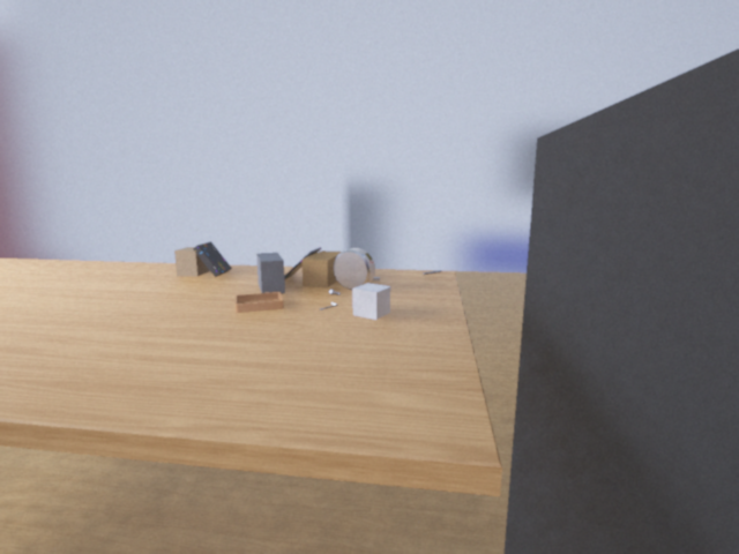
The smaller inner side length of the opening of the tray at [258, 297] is 6.1 cm.
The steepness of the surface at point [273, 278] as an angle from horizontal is 90°.
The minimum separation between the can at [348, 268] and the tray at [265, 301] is 13.4 cm.
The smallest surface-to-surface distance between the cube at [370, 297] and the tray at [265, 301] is 13.1 cm.
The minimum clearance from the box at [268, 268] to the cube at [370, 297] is 19.6 cm.
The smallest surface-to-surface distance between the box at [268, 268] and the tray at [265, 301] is 3.9 cm.
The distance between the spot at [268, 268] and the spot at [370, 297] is 25.1 cm.
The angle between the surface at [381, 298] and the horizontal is 89°.
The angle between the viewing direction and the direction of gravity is 78°.
